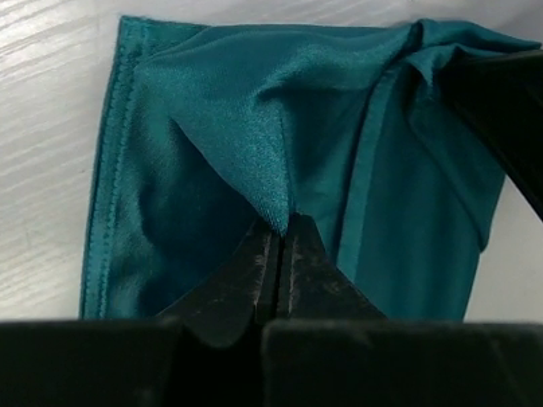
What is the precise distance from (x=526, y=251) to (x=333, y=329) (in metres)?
0.236

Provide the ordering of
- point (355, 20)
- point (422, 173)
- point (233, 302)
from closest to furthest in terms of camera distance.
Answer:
point (233, 302), point (355, 20), point (422, 173)

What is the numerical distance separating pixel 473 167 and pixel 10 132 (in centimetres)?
16.6

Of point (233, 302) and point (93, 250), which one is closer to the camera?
point (233, 302)

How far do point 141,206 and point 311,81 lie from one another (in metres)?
0.070

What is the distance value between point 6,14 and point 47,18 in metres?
0.011

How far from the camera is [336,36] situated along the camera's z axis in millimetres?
175

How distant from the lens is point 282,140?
146 mm

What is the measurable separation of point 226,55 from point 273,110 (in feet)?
0.083

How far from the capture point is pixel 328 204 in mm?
193

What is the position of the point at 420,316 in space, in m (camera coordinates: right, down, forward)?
(0.062, 0.047, 0.219)

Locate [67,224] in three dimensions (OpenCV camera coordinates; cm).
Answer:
(-6.9, 0.7, 18.5)

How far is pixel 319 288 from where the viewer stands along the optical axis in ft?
0.296

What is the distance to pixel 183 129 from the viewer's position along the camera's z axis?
0.518 ft

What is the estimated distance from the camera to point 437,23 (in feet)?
0.598

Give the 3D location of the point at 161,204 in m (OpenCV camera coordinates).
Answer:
(-0.037, 0.000, 0.181)

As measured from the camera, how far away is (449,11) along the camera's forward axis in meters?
0.187

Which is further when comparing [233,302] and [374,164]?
[374,164]

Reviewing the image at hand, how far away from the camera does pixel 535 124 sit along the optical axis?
6.19 inches

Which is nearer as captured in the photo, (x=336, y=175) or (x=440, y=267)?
(x=336, y=175)

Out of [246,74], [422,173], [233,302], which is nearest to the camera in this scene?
[233,302]

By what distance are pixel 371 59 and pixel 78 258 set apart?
0.403 feet

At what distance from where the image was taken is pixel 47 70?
164 millimetres
